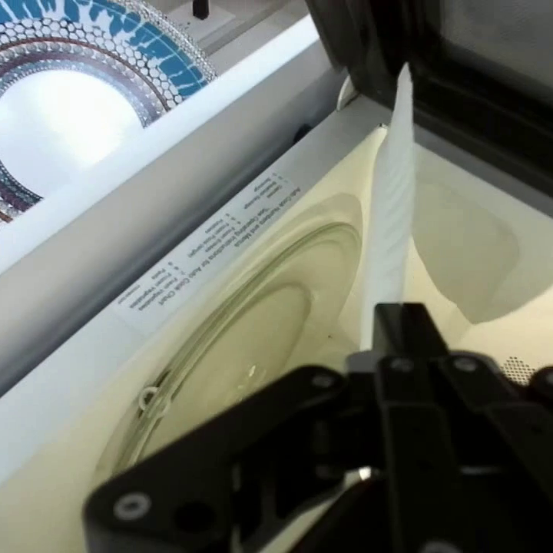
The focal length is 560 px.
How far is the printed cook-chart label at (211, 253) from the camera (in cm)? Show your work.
Physical size ≈ 2.7 cm
Edges: (192, 232), (224, 268)
Apparent size = √((224 - 192)² + (268 - 232)²) = 48 px
Depth = focal length · physical size / apparent size = 560 · 2.7 / 48 = 31.5 cm
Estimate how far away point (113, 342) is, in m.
0.267
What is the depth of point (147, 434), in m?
0.309
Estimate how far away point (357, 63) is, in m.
0.327
